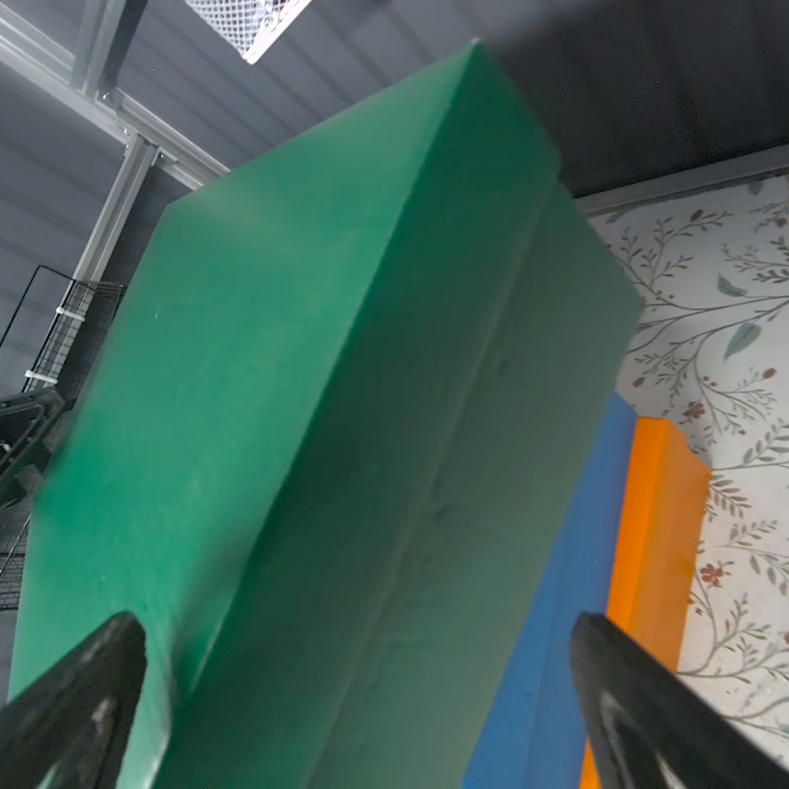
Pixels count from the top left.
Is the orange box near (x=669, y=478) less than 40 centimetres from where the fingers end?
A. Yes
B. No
A
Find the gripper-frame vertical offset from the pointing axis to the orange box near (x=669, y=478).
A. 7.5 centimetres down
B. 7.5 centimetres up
A
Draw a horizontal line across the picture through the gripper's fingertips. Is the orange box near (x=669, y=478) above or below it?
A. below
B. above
B
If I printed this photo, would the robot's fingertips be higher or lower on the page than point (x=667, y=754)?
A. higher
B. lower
A
